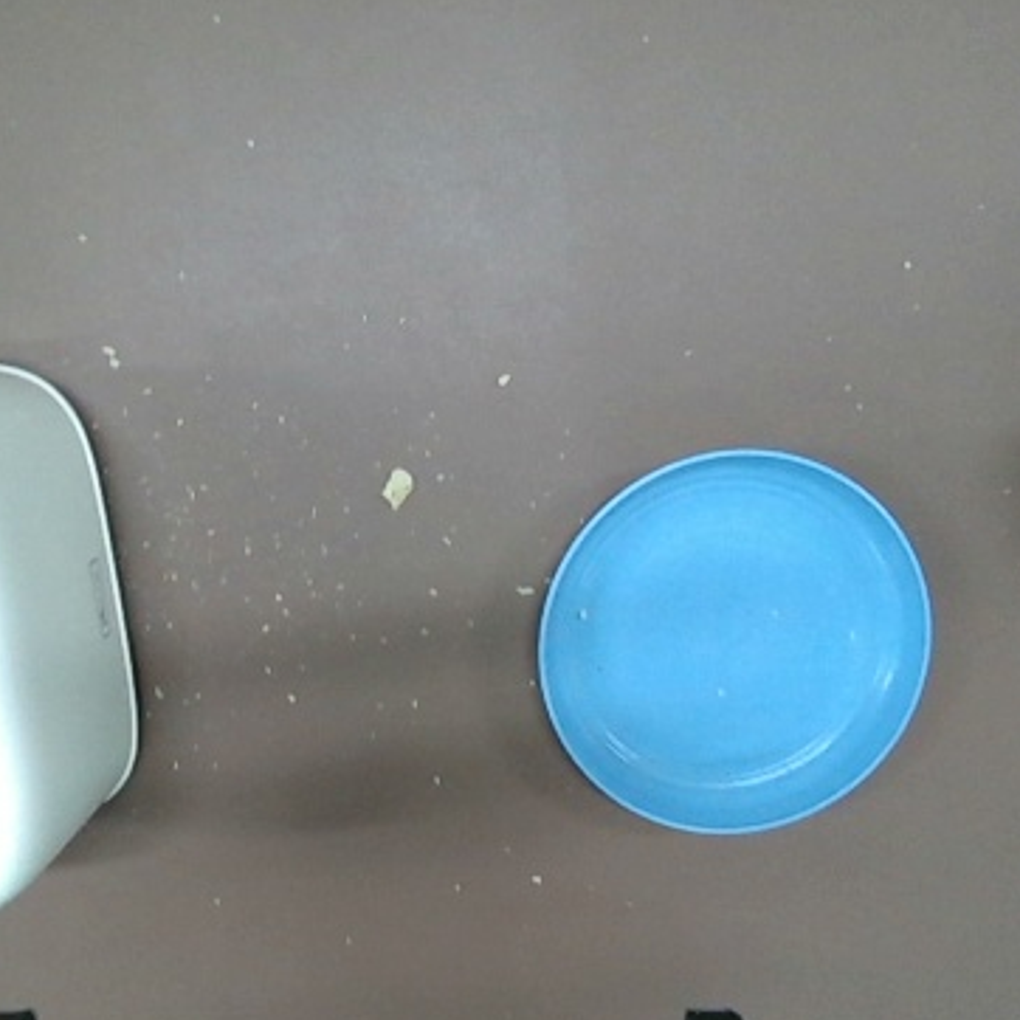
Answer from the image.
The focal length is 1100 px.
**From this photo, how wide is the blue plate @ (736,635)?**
Around 0.197 meters.

